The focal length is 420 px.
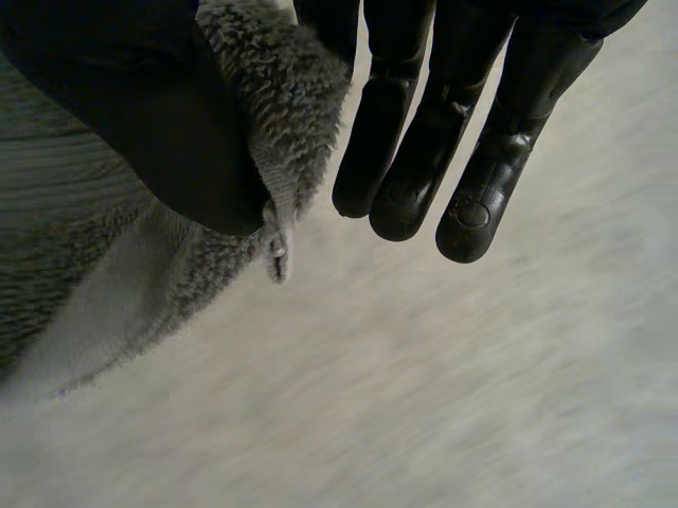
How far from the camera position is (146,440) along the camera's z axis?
1.583 ft

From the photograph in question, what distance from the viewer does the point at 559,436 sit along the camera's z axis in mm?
635

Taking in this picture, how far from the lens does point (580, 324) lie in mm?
665

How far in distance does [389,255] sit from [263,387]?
0.243m

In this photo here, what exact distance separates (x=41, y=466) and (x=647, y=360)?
884 mm

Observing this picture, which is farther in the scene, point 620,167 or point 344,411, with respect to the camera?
point 620,167

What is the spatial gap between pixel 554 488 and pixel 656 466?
0.203 metres

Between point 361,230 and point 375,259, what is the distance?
45 millimetres

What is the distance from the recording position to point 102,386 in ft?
1.560

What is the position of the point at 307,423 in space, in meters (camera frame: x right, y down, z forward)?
(-0.035, 0.222, 0.534)

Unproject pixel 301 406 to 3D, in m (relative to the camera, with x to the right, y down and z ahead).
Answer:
(-0.044, 0.201, 0.534)

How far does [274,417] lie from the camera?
52.4 centimetres

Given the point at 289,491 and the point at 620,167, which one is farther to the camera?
the point at 620,167

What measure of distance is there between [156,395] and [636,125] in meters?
0.881

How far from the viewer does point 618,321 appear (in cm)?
68.8

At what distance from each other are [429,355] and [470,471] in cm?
17.7

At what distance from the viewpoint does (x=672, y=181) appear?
2.455 feet

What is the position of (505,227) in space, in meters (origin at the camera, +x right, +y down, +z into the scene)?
(0.263, -0.037, 0.644)

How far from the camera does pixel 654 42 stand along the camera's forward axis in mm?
766

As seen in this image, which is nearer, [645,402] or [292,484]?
[292,484]

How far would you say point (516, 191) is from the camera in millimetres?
656
